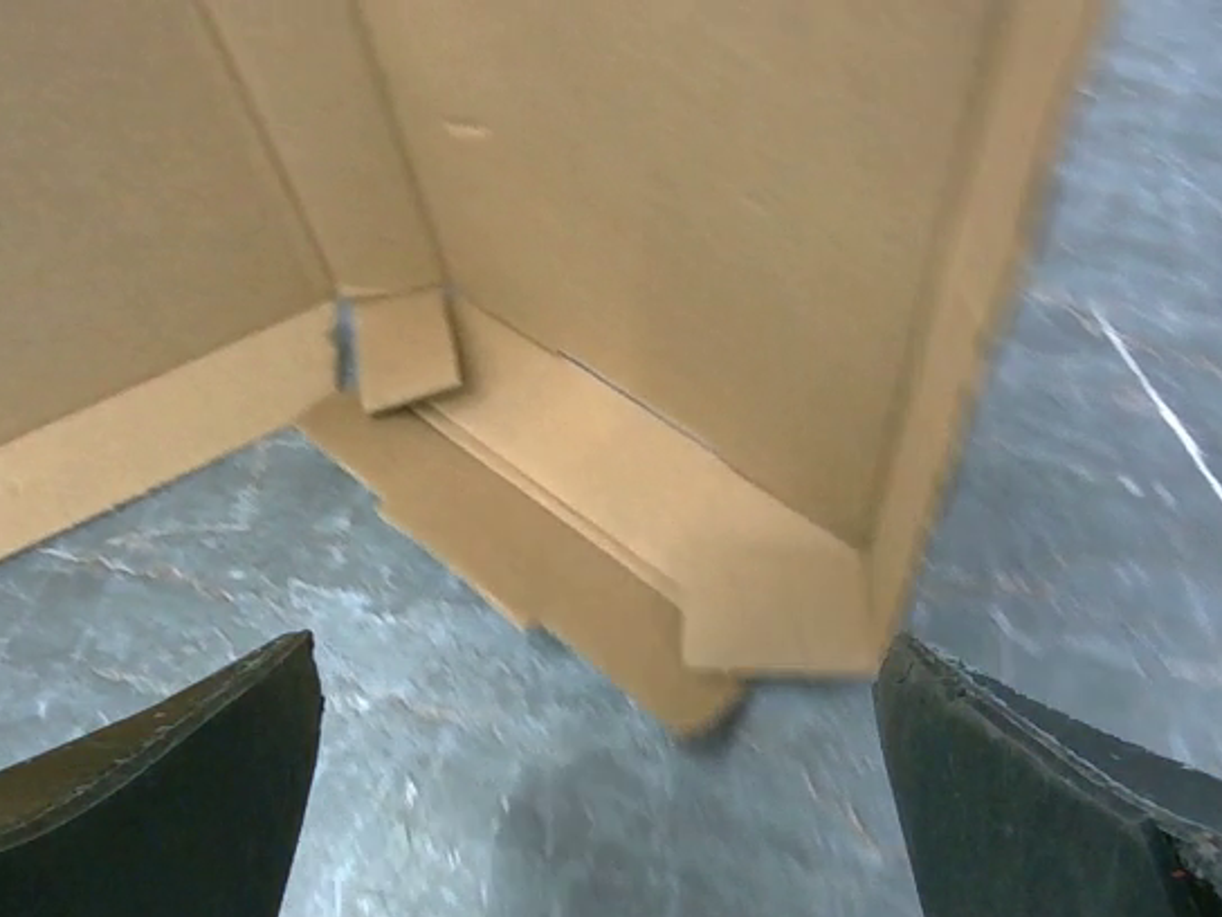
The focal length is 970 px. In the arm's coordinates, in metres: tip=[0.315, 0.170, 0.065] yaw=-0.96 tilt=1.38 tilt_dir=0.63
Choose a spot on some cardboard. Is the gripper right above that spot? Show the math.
Cardboard: at (32, 212)
Spot straight below the gripper: (627, 754)
Error right in the picture ~ -0.116 m
Error up in the picture ~ 0.098 m
Picture right, in the arm's axes = (cos(yaw), sin(yaw)) = (cos(-0.96), sin(-0.96)) = (0.574, -0.819)
Picture up, in the arm's axes = (-sin(yaw), cos(yaw)) = (0.819, 0.574)
Move = error right * picture right + error up * picture up = -0.116 * (0.574, -0.819) + 0.098 * (0.819, 0.574) = (0.014, 0.151) m
Goal = tip + move = (0.315, 0.170) + (0.014, 0.151) = (0.329, 0.321) m
Length of the move = sqrt(0.014**2 + 0.151**2) = 0.152 m
Lined up (within 0.02 m)? 0.152 >= 0.02, so no
